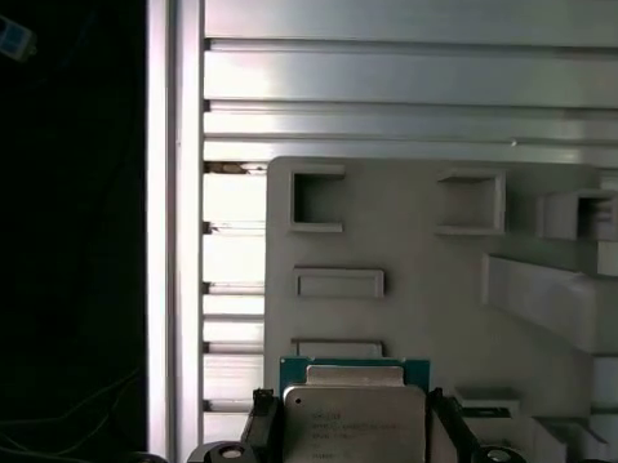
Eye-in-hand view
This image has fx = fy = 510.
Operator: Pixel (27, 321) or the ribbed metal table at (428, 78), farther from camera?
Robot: Pixel (27, 321).
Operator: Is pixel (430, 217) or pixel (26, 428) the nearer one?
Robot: Pixel (430, 217).
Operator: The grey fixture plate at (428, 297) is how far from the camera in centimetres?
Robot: About 33.0 cm.
